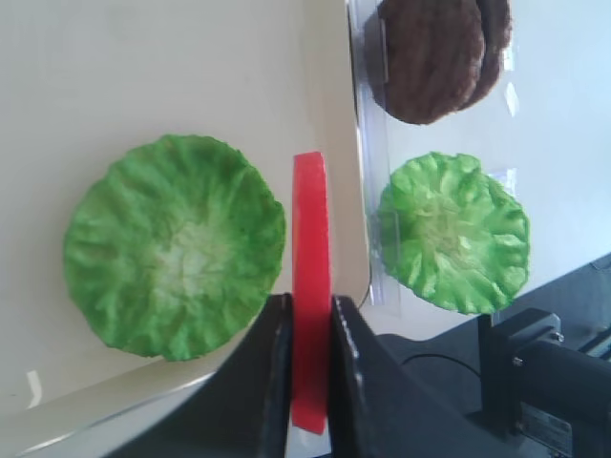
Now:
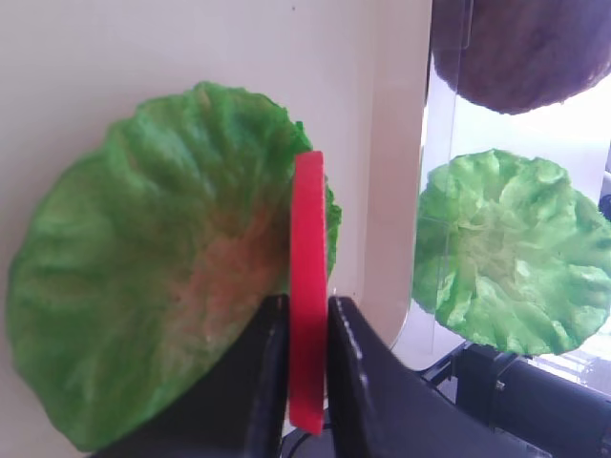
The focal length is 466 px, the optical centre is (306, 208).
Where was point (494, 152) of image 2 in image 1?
[431, 154]
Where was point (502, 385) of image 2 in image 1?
[520, 361]
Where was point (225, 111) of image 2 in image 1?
[184, 149]
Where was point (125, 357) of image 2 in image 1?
[133, 295]
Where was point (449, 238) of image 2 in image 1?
[412, 225]
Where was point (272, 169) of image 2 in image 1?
[223, 181]
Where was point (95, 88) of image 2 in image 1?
[111, 144]
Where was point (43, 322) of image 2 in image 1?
[84, 271]
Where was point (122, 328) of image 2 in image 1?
[130, 277]
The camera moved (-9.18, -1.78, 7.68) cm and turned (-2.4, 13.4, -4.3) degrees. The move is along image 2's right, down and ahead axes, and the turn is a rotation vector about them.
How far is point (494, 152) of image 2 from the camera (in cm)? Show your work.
In image 1: (431, 154)
Lens distortion: small
Corrected for the turn = (431, 154) rotated by (2.4, -13.4, 4.3) degrees = (324, 142)
Parallax in x = 324 - 494 = -170 px
Pixels from centre = 324 - 306 = 18 px
Depth = (focal length * move right - pixels from centre * move ahead) / parallax = (466 * (-9.18) - 18 * 7.68) / (-170) = (-4277.88 - 138.24) / (-170) = -4416.12 / (-170) = 26.0 cm
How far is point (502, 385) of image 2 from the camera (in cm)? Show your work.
In image 1: (520, 361)
Lens distortion: small
Corrected for the turn = (520, 361) rotated by (2.4, -13.4, 4.3) degrees = (387, 340)
Parallax in x = 387 - 502 = -115 px
Pixels from centre = 387 - 306 = 81 px
Depth = (focal length * move right - pixels from centre * move ahead) / parallax = (466 * (-9.18) - 81 * 7.68) / (-115) = (-4277.88 - 622.08) / (-115) = -4899.96 / (-115) = 42.6 cm
